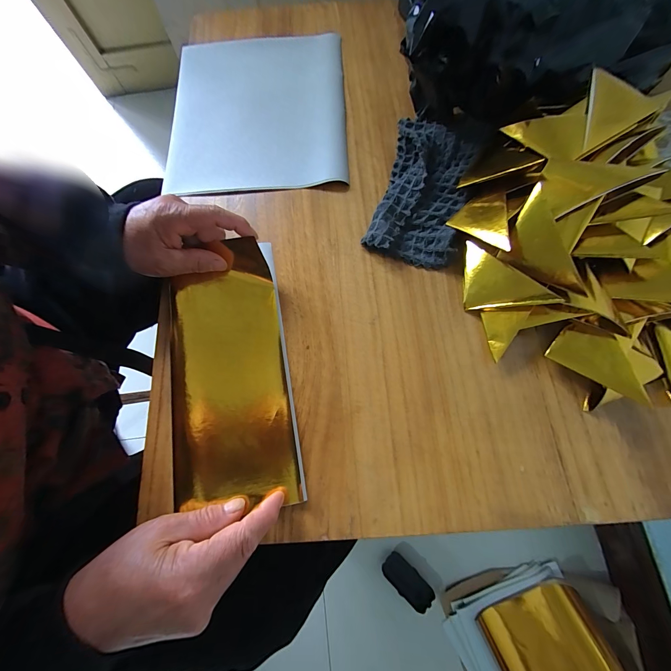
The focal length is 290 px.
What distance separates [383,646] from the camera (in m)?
0.58

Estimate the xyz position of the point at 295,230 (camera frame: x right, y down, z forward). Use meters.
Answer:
(-0.044, -0.114, 0.316)

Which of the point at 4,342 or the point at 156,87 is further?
the point at 156,87

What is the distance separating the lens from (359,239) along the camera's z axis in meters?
0.30

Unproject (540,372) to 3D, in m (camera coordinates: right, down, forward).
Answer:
(0.188, 0.034, 0.265)

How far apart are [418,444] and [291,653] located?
0.71 metres

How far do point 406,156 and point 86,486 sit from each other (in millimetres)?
489

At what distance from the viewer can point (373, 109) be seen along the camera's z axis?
360 mm

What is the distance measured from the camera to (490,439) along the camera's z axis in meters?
0.25

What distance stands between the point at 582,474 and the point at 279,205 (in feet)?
1.26

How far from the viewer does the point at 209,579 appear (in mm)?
179

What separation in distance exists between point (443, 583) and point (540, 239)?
2.251 feet

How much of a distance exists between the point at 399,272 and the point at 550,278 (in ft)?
0.42

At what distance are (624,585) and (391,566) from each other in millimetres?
439

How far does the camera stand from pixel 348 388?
26.6 cm

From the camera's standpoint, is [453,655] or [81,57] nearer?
[453,655]

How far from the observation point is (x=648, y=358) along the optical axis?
25.4 centimetres

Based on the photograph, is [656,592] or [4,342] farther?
[656,592]

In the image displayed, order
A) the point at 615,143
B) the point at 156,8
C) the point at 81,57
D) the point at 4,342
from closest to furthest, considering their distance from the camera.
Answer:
the point at 4,342, the point at 615,143, the point at 156,8, the point at 81,57

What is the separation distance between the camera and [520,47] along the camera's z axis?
0.914 feet

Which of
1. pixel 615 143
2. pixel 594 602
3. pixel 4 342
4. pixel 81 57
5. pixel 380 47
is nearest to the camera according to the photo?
pixel 4 342

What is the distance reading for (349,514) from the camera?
237 mm

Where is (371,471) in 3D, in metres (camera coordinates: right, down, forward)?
(0.031, 0.115, 0.245)
